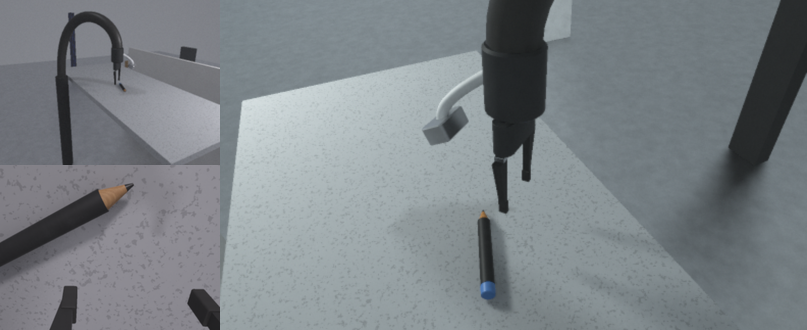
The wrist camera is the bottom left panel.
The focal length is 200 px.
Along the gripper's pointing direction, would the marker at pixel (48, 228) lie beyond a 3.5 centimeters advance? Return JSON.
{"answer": true}
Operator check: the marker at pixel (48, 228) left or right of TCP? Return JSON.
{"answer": "left"}
